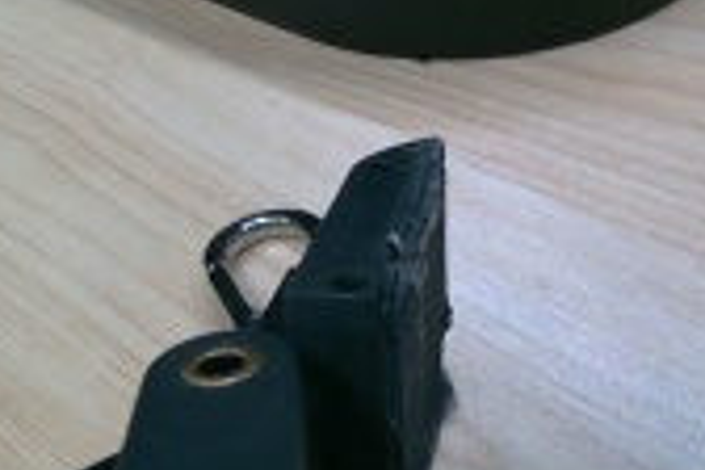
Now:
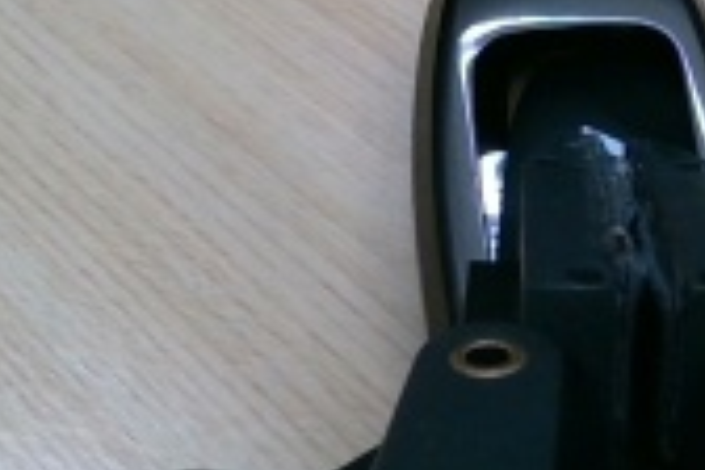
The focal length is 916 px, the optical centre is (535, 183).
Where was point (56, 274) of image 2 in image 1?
out of view
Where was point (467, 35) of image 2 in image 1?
moved
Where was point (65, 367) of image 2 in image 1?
out of view
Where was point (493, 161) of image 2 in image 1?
out of view
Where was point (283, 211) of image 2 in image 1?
out of view
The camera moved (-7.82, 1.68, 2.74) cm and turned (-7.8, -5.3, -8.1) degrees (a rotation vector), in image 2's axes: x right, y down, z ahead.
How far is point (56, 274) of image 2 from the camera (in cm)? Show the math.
In image 1: out of view, so can't triangulate
Estimated depth ≈ 11.9 cm
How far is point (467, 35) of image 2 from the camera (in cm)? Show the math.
In image 1: it moved, so can't triangulate
Estimated depth ≈ 10.1 cm
